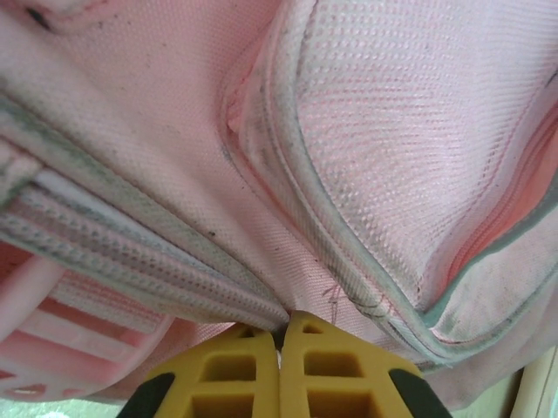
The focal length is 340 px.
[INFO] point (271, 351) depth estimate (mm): 71
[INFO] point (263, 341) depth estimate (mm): 75
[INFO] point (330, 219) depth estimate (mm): 81
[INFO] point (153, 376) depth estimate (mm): 63
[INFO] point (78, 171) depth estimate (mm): 54
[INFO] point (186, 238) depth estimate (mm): 67
